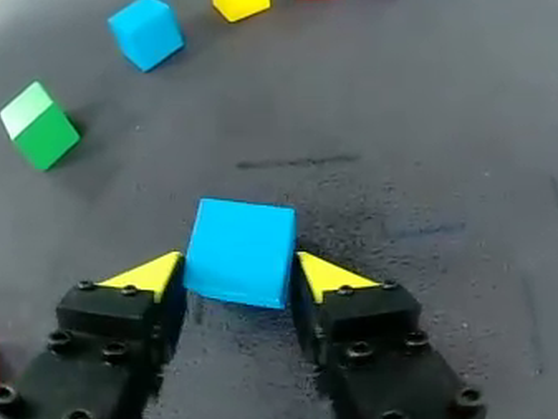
Q1. What's the distance from my viewpoint to the surface at (285, 88)? A rough figure will do.
A1. 168 mm

Q2. Measure how far the surface at (302, 0) and the surface at (414, 244) are from each other. A rough figure will do.
A2. 170 mm

Q3. Can you tell how far the surface at (414, 244) is from the camera? A rough figure will do.
A3. 130 mm

Q4. Could you estimate how far the surface at (302, 0) is from the camera? A rough figure will do.
A4. 201 mm

